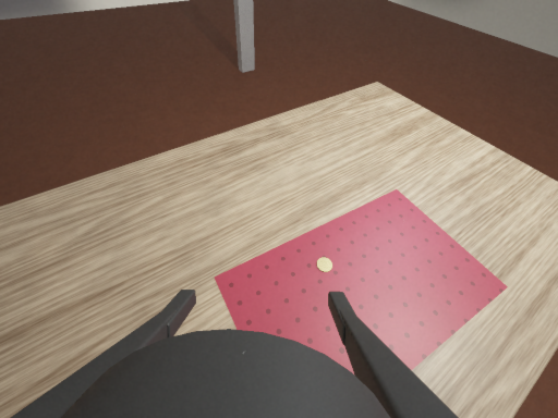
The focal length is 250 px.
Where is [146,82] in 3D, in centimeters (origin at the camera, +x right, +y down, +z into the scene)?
(-112.5, -107.9, 213.2)

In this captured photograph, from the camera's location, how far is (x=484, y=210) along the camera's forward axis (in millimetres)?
431

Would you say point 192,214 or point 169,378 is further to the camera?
point 192,214

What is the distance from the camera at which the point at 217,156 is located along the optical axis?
482 millimetres

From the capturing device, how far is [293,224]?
0.392 m

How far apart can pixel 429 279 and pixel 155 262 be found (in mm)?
377

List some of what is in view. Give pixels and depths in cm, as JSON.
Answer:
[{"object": "coin", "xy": [324, 265], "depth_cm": 34.9}]

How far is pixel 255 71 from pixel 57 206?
7.751ft

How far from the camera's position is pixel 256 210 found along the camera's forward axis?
0.405 metres

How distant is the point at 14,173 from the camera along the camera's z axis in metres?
1.417

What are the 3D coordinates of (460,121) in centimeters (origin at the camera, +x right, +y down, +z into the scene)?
(144.7, -70.0, 200.0)

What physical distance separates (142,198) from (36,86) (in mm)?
2525

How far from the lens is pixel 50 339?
0.917 feet

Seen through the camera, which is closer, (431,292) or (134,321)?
(134,321)

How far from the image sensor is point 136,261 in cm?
34.1

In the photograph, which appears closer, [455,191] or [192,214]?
[192,214]

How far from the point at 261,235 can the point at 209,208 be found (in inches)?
3.84

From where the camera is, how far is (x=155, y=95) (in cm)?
200.9
